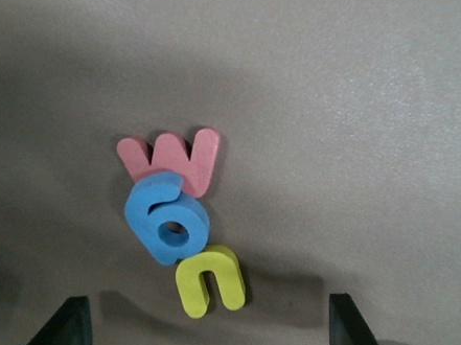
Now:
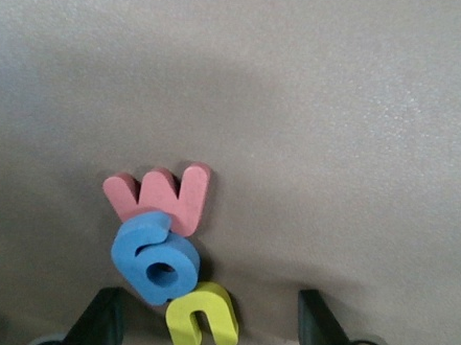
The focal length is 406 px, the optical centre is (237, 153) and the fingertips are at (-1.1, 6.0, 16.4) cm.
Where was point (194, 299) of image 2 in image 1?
[204, 259]
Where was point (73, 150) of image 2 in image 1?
[88, 113]
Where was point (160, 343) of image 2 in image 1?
[167, 314]
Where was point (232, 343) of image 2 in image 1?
[239, 303]
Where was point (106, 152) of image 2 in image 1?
[119, 116]
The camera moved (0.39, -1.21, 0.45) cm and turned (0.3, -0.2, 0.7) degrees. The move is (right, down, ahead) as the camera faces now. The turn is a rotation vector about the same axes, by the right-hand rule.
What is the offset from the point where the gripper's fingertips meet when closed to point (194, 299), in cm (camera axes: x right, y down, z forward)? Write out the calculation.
In image 1: (204, 259)
Lens distortion: small
With the camera's turn undone = (204, 259) rotated by (-0.3, 0.2, -0.7) degrees = (207, 262)
Parallax in y = 262 - 299 = -37 px
Pixels from centre = 262 - 153 = 109 px
Depth = (focal length * move down - pixels from centre * move ahead) / parallax = (406 * (-1.21) - 109 * 0.45) / (-37) = (-491.26 - 49.05) / (-37) = -540.31 / (-37) = 14.6 cm
Right of the camera = (x - centre x) * depth / focal length = (194 - 237) * 14.6 / 406 = -1.5 cm
Down from the camera = (y - centre y) * depth / focal length = (299 - 153) * 14.6 / 406 = 5.3 cm
From the fingertips = (right, down, depth) - fingertips = (-1.5, 5.3, 14.6) - (-1.1, 6.0, 16.4) = (-0.4, -0.7, -1.8) cm
Would the fingertips close on that exact spot? yes
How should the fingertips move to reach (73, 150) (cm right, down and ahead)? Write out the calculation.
In image 1: (88, 113)
Lens distortion: small
With the camera's turn undone = (88, 113) rotated by (-0.3, 0.2, -0.7) degrees = (89, 117)
Parallax in y = 117 - 150 = -33 px
Pixels from centre = 117 - 153 = -36 px
Depth = (focal length * move down - pixels from centre * move ahead) / parallax = (406 * (-1.21) - (-36) * 0.45) / (-33) = (-491.26 - (-16.2)) / (-33) = -475.06 / (-33) = 14.4 cm
Right of the camera = (x - centre x) * depth / focal length = (73 - 237) * 14.4 / 406 = -5.8 cm
Down from the camera = (y - centre y) * depth / focal length = (150 - 153) * 14.4 / 406 = -0.1 cm
From the fingertips = (right, down, depth) - fingertips = (-5.8, -0.1, 14.4) - (-1.1, 6.0, 16.4) = (-4.7, -6.1, -2.0) cm
Would the fingertips close on that exact spot? no
